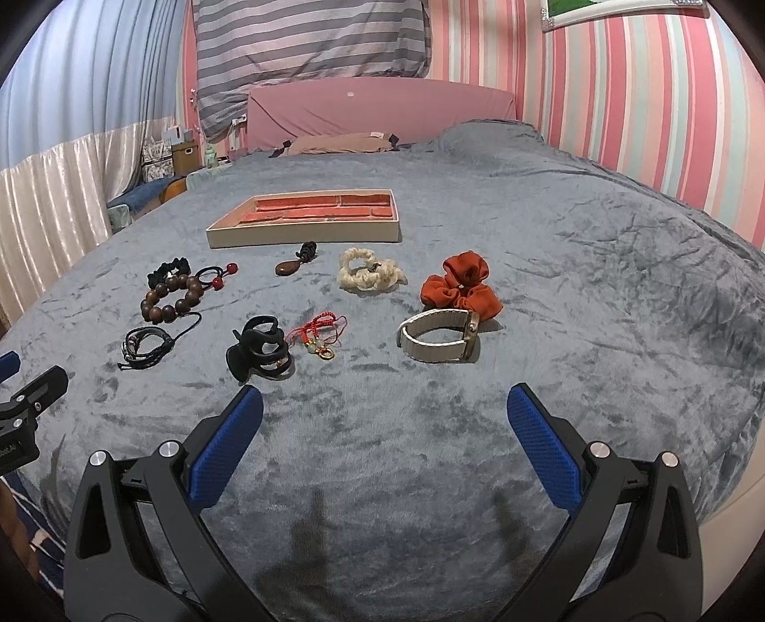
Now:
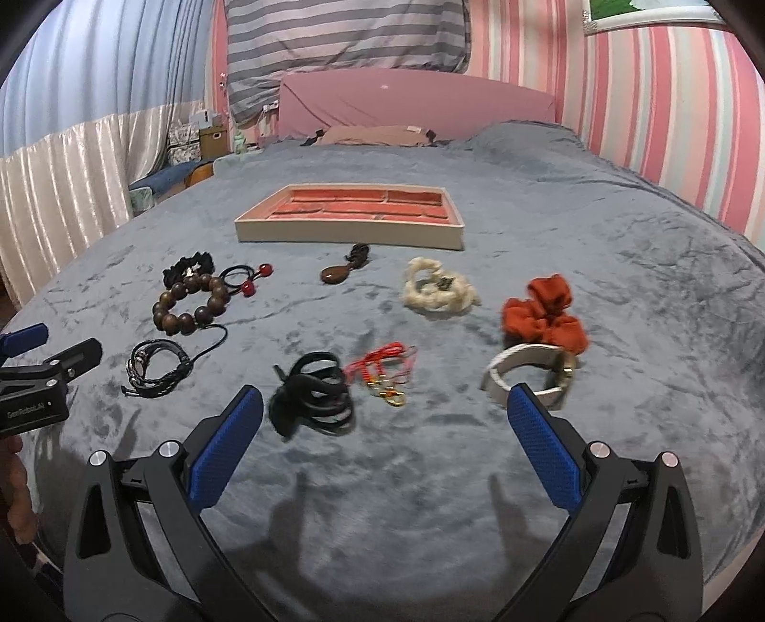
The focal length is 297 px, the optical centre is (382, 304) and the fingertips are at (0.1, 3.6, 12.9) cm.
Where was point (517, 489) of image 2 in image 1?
[424, 421]
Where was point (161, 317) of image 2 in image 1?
[148, 310]
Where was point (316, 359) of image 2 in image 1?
[264, 322]
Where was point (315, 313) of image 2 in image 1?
[270, 297]
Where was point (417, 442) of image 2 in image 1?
[340, 384]
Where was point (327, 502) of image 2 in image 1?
[267, 425]
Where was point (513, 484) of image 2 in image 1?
[420, 417]
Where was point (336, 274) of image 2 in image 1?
[288, 268]
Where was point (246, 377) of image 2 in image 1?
[215, 346]
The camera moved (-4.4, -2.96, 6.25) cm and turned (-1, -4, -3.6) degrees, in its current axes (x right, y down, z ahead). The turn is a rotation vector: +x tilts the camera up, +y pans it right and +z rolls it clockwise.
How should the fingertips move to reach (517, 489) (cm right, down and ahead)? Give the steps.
Match in image 1: (424, 421)
Lens distortion: too large to triangulate
Depth by eye: about 14.2 cm
Right of the camera: about 8.3 cm
Down from the camera: about 11.4 cm
From the fingertips = (right, down, depth) - fingertips = (8.3, 11.4, 14.2) - (0.1, 3.6, 12.9) = (8.2, 7.8, 1.3) cm
Would the fingertips close on that exact spot? no
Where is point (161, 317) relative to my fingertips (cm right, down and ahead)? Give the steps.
Match in image 1: (148, 310)
Lens distortion: too large to triangulate
Depth by eye: about 24.8 cm
Right of the camera: about -23.1 cm
Down from the camera: about 1.4 cm
From the fingertips = (right, down, depth) - fingertips = (-23.1, 1.4, 24.8) - (0.1, 3.6, 12.9) = (-23.2, -2.2, 11.9) cm
Would the fingertips close on that exact spot? no
